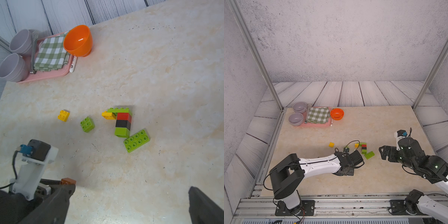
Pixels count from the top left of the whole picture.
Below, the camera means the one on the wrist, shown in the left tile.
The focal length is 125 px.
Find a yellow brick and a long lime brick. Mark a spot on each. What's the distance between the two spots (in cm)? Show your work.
Yellow brick: pixel (63, 115), depth ≈ 42.0 cm
Long lime brick: pixel (136, 141), depth ≈ 32.2 cm
Offset across the image ≈ 24.6 cm
Depth offset = 42.0 − 32.2 = 9.8 cm
Distance = √(offset across the image² + depth offset²) = √(24.6² + 9.8²) = 26.5 cm
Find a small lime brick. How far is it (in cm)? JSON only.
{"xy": [87, 124], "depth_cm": 36.7}
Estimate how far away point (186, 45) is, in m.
0.370
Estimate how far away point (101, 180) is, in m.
0.329
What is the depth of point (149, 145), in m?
0.319
